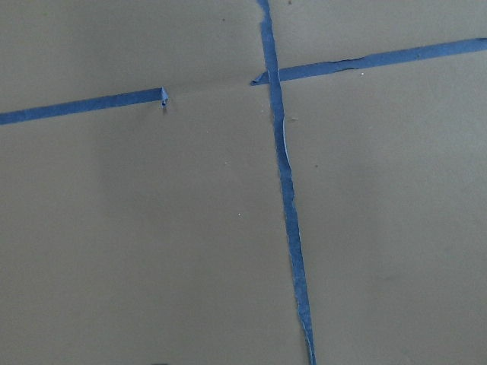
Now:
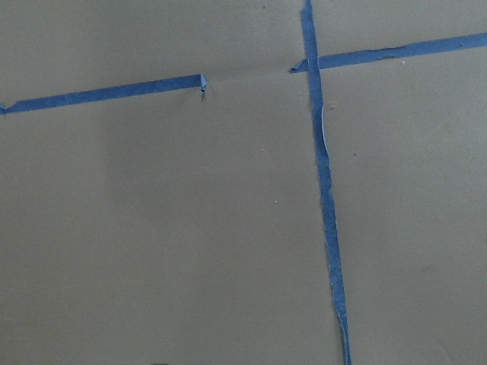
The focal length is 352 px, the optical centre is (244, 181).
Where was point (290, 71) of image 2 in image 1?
[251, 83]
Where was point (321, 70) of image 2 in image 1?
[282, 82]
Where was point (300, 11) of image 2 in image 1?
[260, 24]
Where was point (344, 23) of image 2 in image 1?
[303, 35]
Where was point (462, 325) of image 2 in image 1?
[426, 334]
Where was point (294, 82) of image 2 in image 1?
[255, 94]
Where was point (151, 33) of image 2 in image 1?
[112, 47]
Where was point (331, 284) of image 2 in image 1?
[296, 296]
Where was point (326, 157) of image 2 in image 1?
[288, 169]
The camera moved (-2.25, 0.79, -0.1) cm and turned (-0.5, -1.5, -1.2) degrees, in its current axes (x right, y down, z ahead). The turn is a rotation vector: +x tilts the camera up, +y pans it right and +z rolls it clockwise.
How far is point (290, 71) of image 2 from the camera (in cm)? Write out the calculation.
Same point in image 1: (251, 83)
Lens distortion: small
Without the rotation = (251, 83) rotated by (0.5, 1.5, 1.2) degrees = (262, 80)
Shift in x = 262 − 290 = -28 px
Pixels from centre = 262 − 244 = 18 px
Depth = (focal length × move right − pixels from centre × move ahead) ÷ shift = (352 × (-2.25) − 18 × (-0.1)) ÷ (-28) = (-792 − (-1.8)) ÷ (-28) = -790.2 ÷ (-28) = 28.2 cm
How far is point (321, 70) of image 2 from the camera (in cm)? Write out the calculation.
Same point in image 1: (282, 82)
Lens distortion: small
Without the rotation = (282, 82) rotated by (0.5, 1.5, 1.2) degrees = (294, 79)
Shift in x = 294 − 321 = -27 px
Pixels from centre = 294 − 244 = 50 px
Depth = (focal length × move right − pixels from centre × move ahead) ÷ shift = (352 × (-2.25) − 50 × (-0.1)) ÷ (-27) = (-792 − (-5)) ÷ (-27) = -787 ÷ (-27) = 29.1 cm
